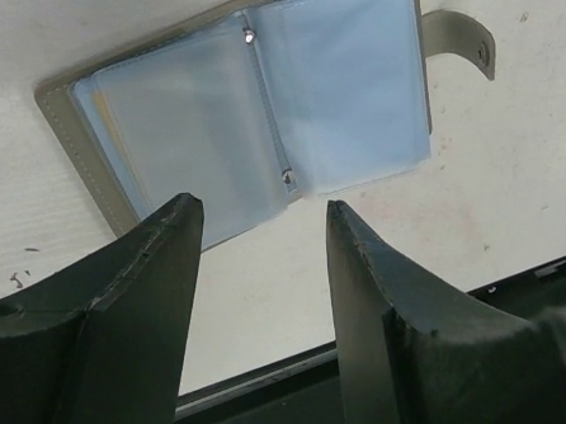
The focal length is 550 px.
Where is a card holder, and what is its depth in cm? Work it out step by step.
Location: (258, 111)
Edge pixels: (83, 180), (477, 23)
Size in pixels = √((477 - 83)² + (180 - 23)²) = 424 px
Real size ≈ 17.9 cm
Depth = focal length · real size / size in pixels = 550 · 17.9 / 424 = 23.2 cm
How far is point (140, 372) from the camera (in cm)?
8.9
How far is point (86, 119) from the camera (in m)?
0.205
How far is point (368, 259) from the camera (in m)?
0.097
